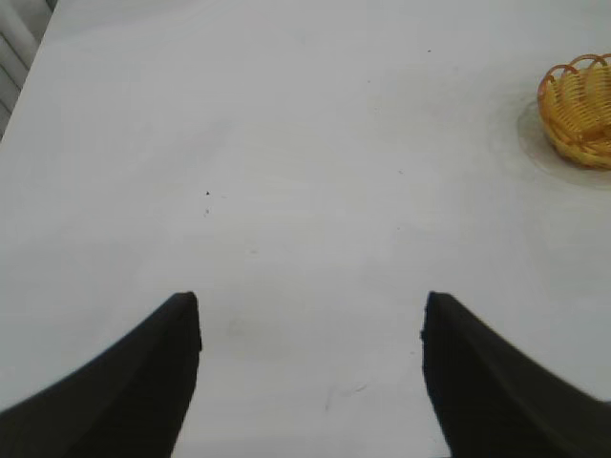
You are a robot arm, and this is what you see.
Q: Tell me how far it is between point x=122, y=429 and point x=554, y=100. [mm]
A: 465
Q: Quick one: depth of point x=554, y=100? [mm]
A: 444
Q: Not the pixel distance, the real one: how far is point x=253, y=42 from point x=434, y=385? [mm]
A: 503
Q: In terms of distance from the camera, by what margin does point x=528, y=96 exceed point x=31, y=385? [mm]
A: 156
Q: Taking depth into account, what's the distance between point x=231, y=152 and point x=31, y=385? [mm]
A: 242
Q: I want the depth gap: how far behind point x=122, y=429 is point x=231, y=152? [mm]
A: 386
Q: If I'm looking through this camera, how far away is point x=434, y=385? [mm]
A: 116
